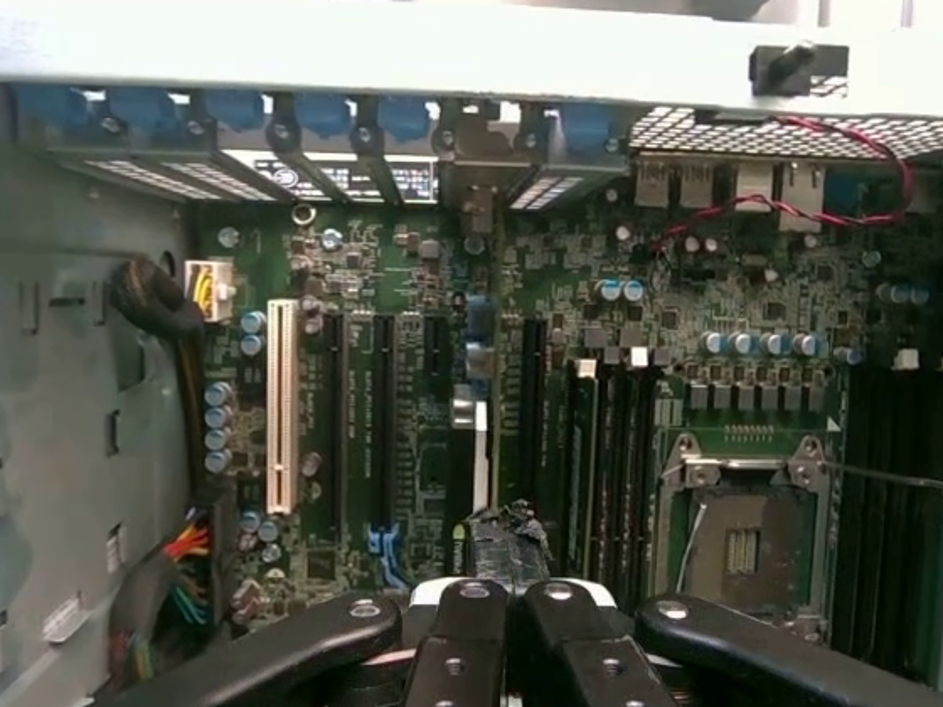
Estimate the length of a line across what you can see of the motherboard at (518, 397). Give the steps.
Actual span ≈ 27.3 cm
Edge pixels: (206, 392), (851, 404)
Span in the image = √((851 - 206)² + (404 - 392)²) = 645 px
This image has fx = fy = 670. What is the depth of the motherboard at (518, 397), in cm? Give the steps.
Distance = focal length × actual span / span in the image = 670 × 27.3 / 645 = 28.4 cm
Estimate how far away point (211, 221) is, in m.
0.268
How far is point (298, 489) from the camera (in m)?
0.277
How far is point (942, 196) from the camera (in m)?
0.278
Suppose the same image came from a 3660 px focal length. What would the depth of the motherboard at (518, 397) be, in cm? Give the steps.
Distance = focal length × actual span / span in the image = 3660 × 27.3 / 645 = 154.9 cm
